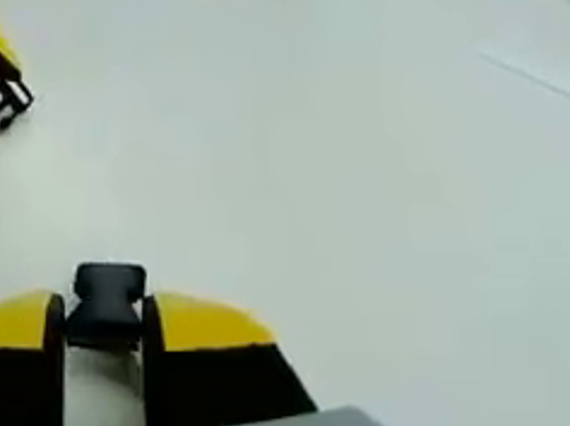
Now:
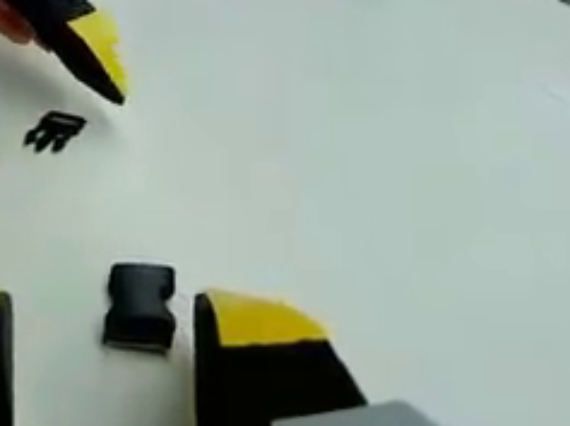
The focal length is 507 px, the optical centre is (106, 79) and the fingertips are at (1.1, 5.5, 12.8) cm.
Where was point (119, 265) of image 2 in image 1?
[84, 265]
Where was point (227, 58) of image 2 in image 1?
[144, 51]
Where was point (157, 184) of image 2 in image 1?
[82, 178]
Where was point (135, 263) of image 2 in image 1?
[101, 262]
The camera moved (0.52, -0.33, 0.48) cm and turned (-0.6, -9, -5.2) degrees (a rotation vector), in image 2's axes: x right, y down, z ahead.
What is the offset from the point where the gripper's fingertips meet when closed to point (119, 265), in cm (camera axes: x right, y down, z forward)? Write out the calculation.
Match in image 1: (84, 265)
Lens distortion: too large to triangulate
Depth ≈ 15.0 cm
Right of the camera ≈ 0.4 cm
Down from the camera ≈ 5.8 cm
From the fingertips = (right, down, depth) - fingertips = (0.4, 5.8, 15.0) - (1.1, 5.5, 12.8) = (-0.7, 0.3, 2.2) cm
Between the fingers? no
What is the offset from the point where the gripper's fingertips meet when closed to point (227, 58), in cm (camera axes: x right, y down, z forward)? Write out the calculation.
Match in image 1: (144, 51)
Lens distortion: small
Without the rotation = (144, 51) rotated by (0.6, 9, 5.2) degrees = (228, 52)
Parallax in y = 52 - 58 = -6 px, too small to triangulate
Depth ≈ 33.5 cm
Right of the camera ≈ 8.2 cm
Down from the camera ≈ -1.4 cm
From the fingertips = (right, down, depth) - fingertips = (8.2, -1.4, 33.5) - (1.1, 5.5, 12.8) = (7.1, -6.9, 20.7) cm
Between the fingers? no
